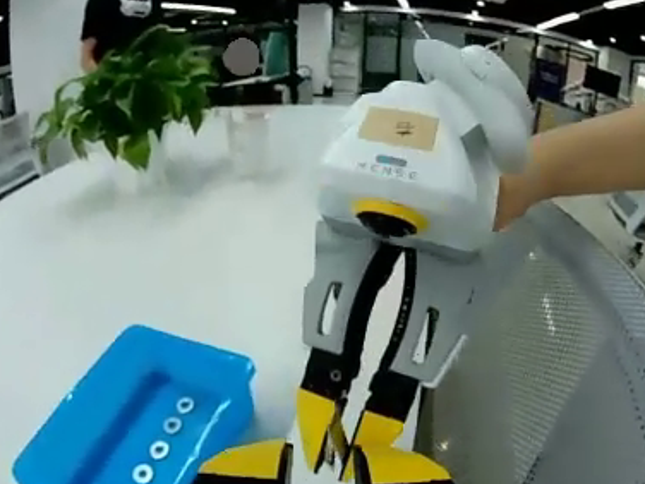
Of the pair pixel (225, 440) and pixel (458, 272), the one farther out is pixel (225, 440).
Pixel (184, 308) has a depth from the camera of 37.2 centimeters.
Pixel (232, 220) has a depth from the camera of 55.8 centimeters.
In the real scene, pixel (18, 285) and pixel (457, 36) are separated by 569.5 centimeters, point to point.
